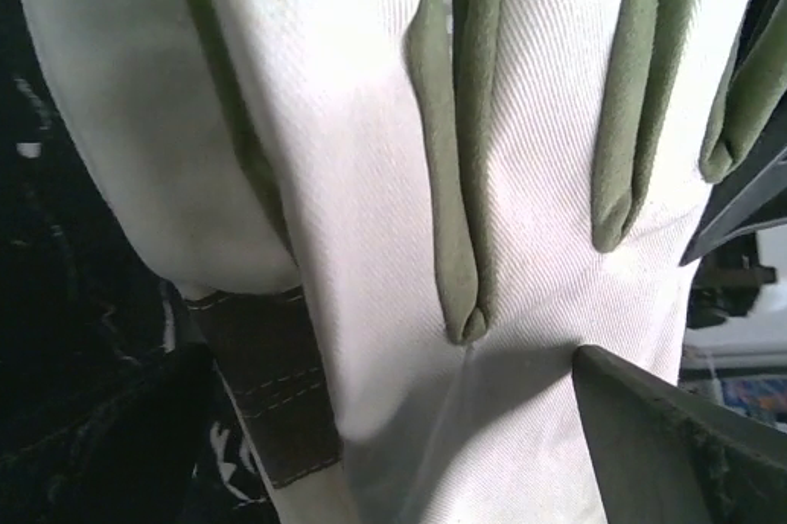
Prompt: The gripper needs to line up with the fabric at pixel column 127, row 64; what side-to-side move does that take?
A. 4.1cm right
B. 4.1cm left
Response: B.

